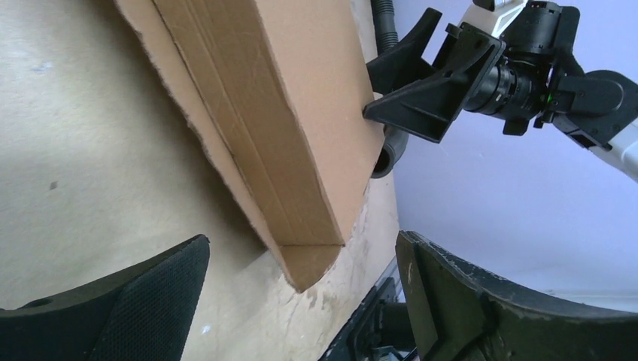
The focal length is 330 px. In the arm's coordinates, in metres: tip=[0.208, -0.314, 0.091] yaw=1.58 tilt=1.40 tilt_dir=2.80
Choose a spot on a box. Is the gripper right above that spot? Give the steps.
Box: pixel (258, 60)
Going straight down, the gripper lands at: (178, 246)
Gap right in the picture ≈ -0.014 m, ignoring height (the point only appears right of the landing spot because of the viewpoint)
Gap up in the picture ≈ 0.097 m
Picture right, in the arm's axes = (cos(yaw), sin(yaw)) = (cos(1.58), sin(1.58)) = (-0.009, 1.000)
Picture up, in the arm's axes = (-sin(yaw), cos(yaw)) = (-1.000, -0.009)
Move = gap right × picture right + gap up × picture up = -0.014 × (-0.009, 1.000) + 0.097 × (-1.000, -0.009) = (-0.097, -0.015) m
Target = tip + move = (0.208, -0.314) + (-0.097, -0.015) = (0.111, -0.329) m
Length of the move = √((-0.097)² + (-0.015)²) = 0.098 m
Lined up (within 0.02 m)? 0.098 ≥ 0.02, so no
